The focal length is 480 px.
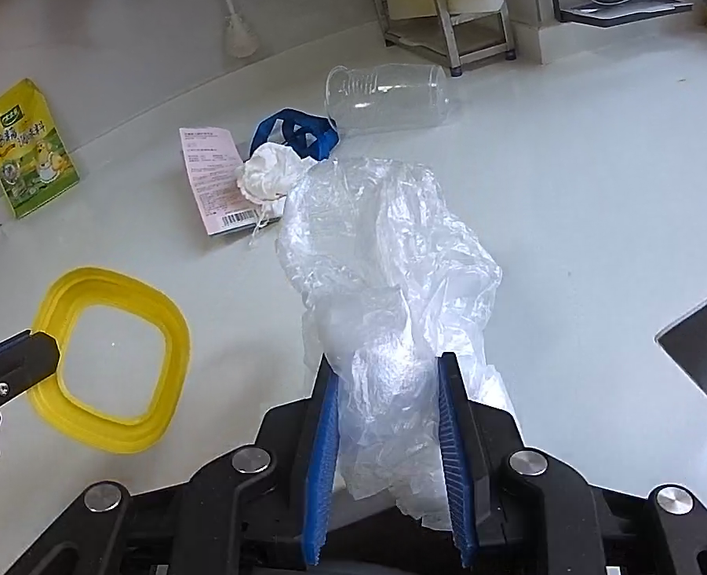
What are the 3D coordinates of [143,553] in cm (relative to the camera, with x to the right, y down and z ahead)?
(-3.5, 4.4, 6.6)

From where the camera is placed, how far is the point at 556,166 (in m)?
0.298

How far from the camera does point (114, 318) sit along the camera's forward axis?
31.7 centimetres

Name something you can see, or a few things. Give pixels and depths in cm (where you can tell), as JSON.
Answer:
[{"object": "lid", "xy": [114, 360], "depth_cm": 28.3}, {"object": "crumpled clear plastic bag", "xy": [393, 290]}]

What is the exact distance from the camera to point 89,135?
0.600 metres

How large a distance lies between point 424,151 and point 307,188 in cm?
20.3

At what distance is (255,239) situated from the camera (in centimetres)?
33.7

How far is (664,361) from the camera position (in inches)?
6.86

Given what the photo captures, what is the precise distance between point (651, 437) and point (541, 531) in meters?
0.129

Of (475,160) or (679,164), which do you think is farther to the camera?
(475,160)

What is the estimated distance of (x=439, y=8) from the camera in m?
0.419

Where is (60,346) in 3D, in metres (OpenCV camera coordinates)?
(-0.125, 0.026, 0.177)

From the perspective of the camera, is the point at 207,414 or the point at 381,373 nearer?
the point at 381,373

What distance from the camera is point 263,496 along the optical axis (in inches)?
3.00

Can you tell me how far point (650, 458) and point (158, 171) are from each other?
1.754ft

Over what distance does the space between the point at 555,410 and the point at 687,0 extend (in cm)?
55.3

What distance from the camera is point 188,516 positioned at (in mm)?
66

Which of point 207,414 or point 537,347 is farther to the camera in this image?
point 207,414
